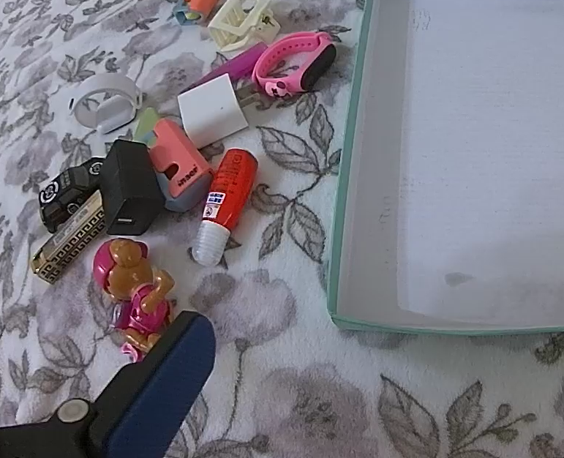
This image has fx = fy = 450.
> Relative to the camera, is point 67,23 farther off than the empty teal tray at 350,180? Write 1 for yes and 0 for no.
1
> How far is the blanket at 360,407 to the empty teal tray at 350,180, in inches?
5 in
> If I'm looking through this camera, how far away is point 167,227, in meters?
0.30 m
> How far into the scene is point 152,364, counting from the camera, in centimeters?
9 cm
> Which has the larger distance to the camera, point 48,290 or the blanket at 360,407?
point 48,290
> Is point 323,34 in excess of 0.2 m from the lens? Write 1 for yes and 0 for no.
1
